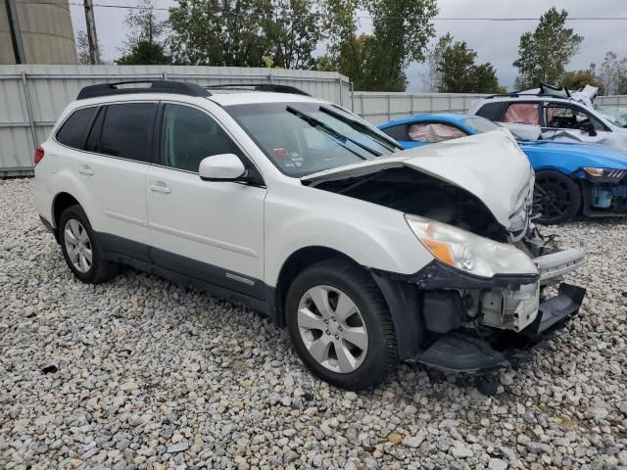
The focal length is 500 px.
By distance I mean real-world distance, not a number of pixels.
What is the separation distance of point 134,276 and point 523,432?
3.67 metres

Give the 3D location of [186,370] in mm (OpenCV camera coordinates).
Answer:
(-824, 881, 3268)

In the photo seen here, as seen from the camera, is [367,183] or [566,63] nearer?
[367,183]

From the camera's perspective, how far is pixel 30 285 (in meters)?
4.78

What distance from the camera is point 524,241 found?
327cm

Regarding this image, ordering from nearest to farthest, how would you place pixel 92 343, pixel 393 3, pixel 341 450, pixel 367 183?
pixel 341 450 → pixel 367 183 → pixel 92 343 → pixel 393 3

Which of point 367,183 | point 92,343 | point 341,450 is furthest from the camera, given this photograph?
point 92,343

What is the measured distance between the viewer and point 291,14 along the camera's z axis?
140 ft

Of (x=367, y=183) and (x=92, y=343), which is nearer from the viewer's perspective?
(x=367, y=183)

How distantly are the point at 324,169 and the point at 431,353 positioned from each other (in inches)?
52.8

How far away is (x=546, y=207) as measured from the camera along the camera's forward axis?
672 centimetres

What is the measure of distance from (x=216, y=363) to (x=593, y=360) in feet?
8.00

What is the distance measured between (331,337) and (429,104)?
68.6 ft

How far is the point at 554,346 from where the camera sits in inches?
133

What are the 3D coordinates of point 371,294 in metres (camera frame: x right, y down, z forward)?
(0.31, 0.31, 2.66)

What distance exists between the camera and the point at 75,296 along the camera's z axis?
4.50m

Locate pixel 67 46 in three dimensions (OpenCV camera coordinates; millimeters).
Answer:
(-11679, -8939, 23844)

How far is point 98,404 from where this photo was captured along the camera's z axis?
2.93 m

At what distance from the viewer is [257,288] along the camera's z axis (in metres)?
3.22

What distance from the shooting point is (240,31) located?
41062 millimetres

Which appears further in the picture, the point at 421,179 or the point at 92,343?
the point at 92,343

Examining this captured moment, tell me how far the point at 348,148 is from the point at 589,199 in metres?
4.31

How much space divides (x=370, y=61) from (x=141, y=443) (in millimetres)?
36864
